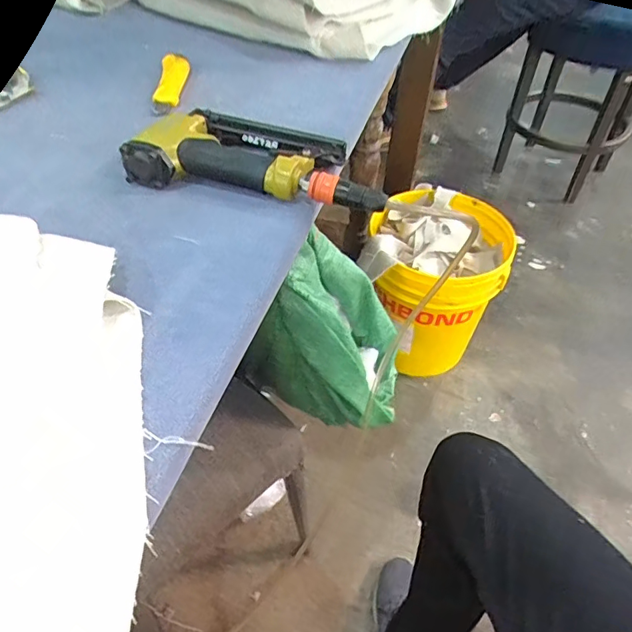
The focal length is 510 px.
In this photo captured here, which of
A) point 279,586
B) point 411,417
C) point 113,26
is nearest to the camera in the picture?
point 113,26

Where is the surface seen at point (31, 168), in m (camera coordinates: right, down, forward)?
(-0.304, -0.158, 0.540)

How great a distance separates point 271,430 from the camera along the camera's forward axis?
688 millimetres

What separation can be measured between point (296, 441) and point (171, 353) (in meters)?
0.366

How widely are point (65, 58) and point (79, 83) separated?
0.092 meters

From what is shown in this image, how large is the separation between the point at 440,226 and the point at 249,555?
2.738 feet

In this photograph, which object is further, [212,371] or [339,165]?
[339,165]

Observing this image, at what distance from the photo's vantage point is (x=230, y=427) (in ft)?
2.185

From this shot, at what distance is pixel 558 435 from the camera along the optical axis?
1.185 m

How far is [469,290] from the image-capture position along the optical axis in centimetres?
105.4

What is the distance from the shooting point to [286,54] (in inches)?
30.62

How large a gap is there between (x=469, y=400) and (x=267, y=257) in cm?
95.7

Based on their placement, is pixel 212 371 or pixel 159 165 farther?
pixel 159 165

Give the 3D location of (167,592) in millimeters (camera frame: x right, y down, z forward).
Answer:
(-280, 521, 953)

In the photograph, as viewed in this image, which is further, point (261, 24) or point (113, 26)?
point (113, 26)

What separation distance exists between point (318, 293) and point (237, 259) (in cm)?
19.5

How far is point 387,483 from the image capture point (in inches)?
44.28

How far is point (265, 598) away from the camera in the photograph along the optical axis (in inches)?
37.64

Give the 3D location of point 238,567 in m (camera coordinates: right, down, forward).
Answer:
(-0.153, 0.497, 0.999)

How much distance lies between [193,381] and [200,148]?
27.7cm

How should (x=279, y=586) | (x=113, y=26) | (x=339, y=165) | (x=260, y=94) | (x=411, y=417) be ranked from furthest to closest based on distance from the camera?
1. (x=411, y=417)
2. (x=279, y=586)
3. (x=113, y=26)
4. (x=260, y=94)
5. (x=339, y=165)

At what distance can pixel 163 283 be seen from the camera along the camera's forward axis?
417 millimetres

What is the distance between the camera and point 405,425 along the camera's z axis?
1.208 meters
